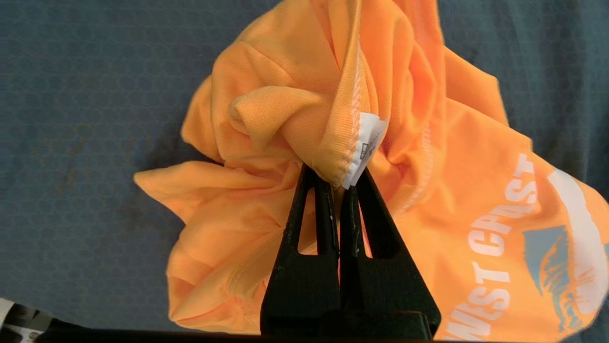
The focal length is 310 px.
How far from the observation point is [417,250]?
0.526 ft

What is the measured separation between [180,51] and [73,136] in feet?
0.242

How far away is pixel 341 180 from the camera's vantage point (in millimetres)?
110

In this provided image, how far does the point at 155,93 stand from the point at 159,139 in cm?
2.6

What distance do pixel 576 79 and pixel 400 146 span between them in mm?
153

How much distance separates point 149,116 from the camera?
0.162m

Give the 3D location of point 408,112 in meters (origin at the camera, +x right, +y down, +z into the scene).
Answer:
(0.046, -0.027, 0.137)

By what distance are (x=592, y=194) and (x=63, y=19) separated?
295 millimetres

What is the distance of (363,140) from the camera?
10.8 cm

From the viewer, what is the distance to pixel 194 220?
152mm

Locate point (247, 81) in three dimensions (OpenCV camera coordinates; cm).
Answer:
(-2.6, -4.1, 13.7)

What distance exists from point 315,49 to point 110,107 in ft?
0.367

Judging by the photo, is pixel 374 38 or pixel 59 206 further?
pixel 59 206

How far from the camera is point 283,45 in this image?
0.421 feet

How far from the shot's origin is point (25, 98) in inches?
6.05

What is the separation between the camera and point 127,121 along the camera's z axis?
0.529ft

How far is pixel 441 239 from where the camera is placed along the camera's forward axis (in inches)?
6.53

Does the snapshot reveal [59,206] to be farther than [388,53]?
Yes

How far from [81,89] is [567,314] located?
0.983 ft

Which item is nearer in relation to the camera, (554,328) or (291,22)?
(291,22)

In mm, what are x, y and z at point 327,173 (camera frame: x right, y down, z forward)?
(8, 0, 111)
